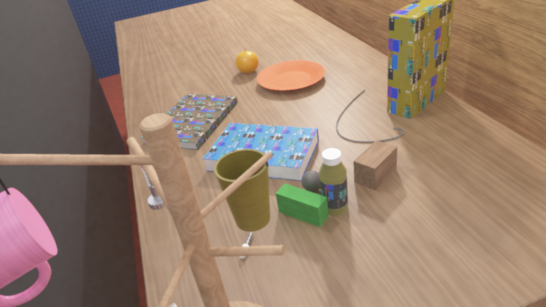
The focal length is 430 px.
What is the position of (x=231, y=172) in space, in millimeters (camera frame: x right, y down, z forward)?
(-53, 25, 550)

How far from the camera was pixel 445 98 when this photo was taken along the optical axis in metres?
1.01

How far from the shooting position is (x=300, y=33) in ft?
4.94

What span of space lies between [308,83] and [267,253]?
80.1 cm

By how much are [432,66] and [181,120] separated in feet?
1.96

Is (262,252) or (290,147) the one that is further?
(290,147)

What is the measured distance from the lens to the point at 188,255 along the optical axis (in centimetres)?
40.9

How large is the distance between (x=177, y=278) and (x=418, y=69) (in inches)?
28.38

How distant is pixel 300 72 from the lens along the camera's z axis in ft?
4.05

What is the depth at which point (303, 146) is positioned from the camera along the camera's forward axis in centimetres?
87.0

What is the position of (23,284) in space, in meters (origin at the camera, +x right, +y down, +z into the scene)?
(-0.365, 0.191, 0.628)

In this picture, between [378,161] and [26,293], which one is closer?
[26,293]

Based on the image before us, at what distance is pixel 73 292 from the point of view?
825 mm

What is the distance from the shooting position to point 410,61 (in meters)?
0.89

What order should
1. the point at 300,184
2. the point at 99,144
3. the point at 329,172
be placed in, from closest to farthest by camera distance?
1. the point at 329,172
2. the point at 300,184
3. the point at 99,144

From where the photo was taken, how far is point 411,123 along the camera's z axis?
0.94 meters

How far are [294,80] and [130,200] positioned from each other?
1.05 metres
